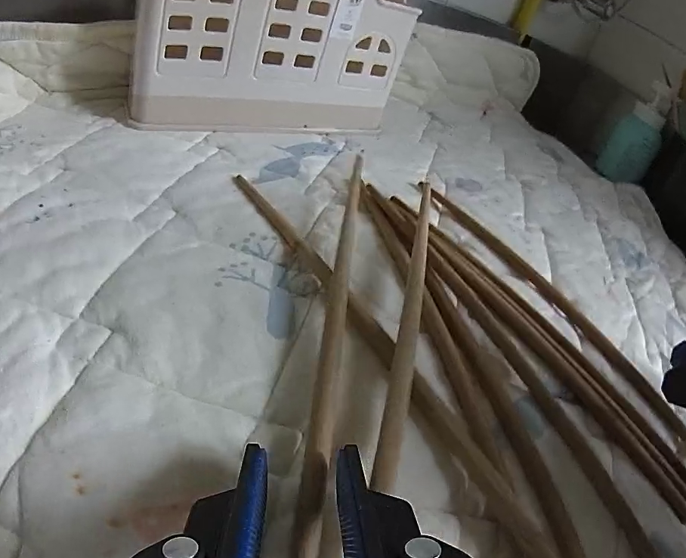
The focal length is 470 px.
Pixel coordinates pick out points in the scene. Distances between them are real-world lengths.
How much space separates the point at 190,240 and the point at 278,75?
5.86 inches

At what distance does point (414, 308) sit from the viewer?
18.6 centimetres

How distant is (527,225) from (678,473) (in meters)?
0.194

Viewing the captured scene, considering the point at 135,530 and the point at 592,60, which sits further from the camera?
the point at 592,60

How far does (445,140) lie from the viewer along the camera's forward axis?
39.2 centimetres

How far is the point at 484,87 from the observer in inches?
19.97

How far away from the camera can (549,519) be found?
0.139 metres

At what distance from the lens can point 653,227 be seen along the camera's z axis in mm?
420

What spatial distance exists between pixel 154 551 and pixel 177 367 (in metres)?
0.086

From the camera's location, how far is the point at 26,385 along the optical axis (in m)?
0.121

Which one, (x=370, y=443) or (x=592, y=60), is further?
(x=592, y=60)

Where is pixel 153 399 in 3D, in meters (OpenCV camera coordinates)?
(-0.059, 0.037, 0.133)

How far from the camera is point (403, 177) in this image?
304mm

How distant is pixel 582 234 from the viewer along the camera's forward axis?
336 mm

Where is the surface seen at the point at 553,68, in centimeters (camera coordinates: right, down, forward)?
(29.4, -29.9, 55.5)

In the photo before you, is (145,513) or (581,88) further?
(581,88)

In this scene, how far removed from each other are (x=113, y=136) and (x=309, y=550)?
0.829ft
